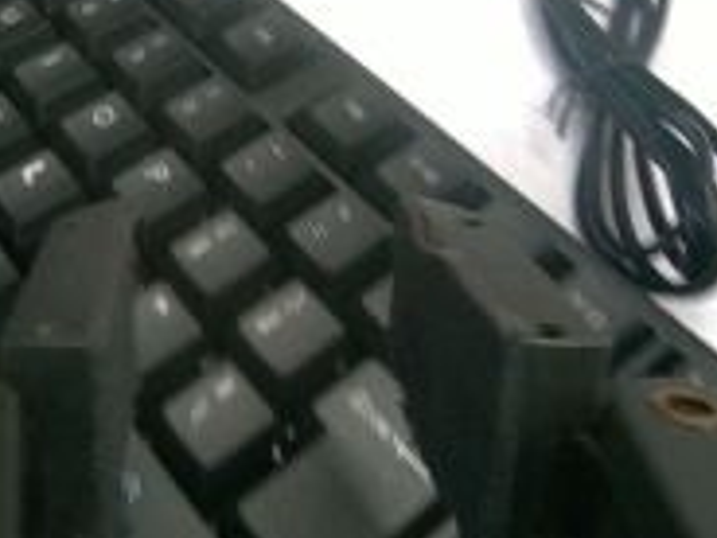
The spot at pixel (x=465, y=126) and the spot at pixel (x=25, y=29): which of them is farther from the lens? Answer: spot at pixel (x=465, y=126)
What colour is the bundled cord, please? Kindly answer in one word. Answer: Black
Which object, the keys at (x=220, y=247) or the spot at pixel (x=274, y=489), has more distance to the camera? Answer: keys at (x=220, y=247)
Let me know the depth of the spot at pixel (x=313, y=103). Measure in cm. Just the number. Answer: 17.4
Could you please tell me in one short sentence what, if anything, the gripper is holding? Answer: The gripper's jaws are open and nothing is held between them.
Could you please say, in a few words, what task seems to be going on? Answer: Pressing or reaching for keyboard keys
Depth estimate for the spot at pixel (x=169, y=33), please. Measure in cm. Just the number. Answer: 17.9
